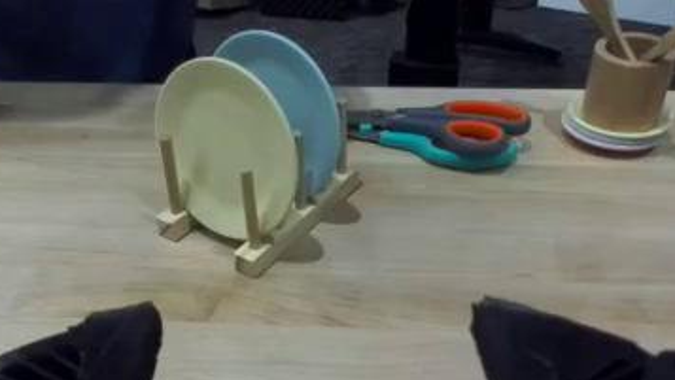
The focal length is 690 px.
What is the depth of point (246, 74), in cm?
38.9
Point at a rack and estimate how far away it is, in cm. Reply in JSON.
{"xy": [267, 250], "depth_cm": 43.4}
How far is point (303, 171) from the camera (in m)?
0.445
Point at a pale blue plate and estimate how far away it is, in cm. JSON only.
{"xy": [303, 91], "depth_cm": 42.8}
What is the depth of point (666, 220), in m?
0.476
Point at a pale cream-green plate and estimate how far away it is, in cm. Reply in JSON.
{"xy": [225, 140], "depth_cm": 42.2}
